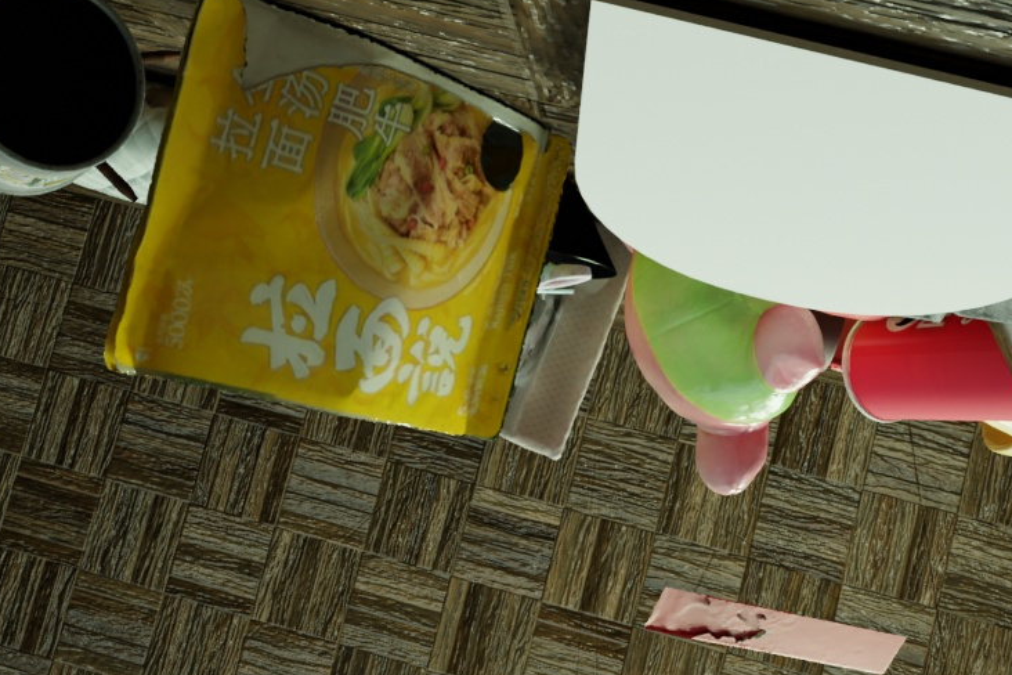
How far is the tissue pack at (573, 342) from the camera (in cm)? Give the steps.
Opposite edges: (608, 230), (523, 448)
Real size ≈ 17.9 cm
Apparent size = √((608 − 523)² + (448 − 230)²) = 234 px
Focal length ≈ 1270 px
Depth = focal length × real size / apparent size = 1270 × 17.9 / 234 = 97.1 cm
